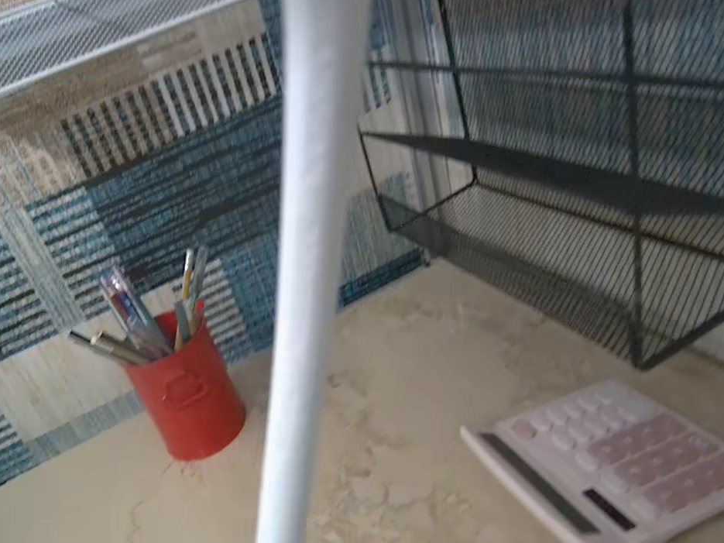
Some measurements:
Is it the case that the spot at pixel x=70, y=295 is closer to the camera than the spot at pixel x=707, y=181? Answer in JSON. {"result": false}
How far from the camera would you say the spot at pixel x=394, y=442 is? (in millimetres) Answer in JSON. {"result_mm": 458}
What depth does the camera see the spot at pixel x=465, y=509 at? (in millimetres) Answer in JSON. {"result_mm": 387}
